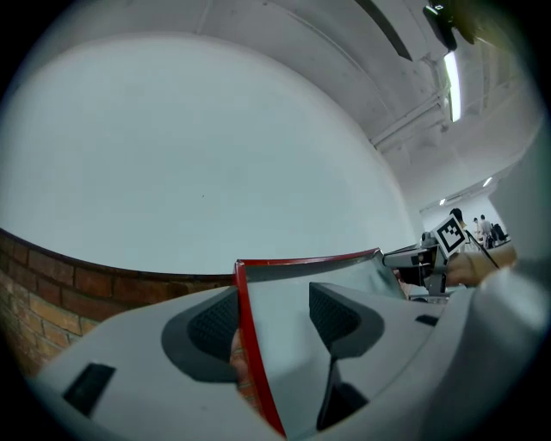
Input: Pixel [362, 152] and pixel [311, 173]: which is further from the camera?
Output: pixel [362, 152]
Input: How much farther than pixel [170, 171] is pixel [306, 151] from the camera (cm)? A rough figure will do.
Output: 19 cm
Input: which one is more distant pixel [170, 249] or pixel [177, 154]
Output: pixel [177, 154]
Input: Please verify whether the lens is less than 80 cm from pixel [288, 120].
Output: yes
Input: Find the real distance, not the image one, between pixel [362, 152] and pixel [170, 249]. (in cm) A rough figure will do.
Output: 114 cm
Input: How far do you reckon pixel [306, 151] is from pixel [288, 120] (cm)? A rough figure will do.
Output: 13 cm
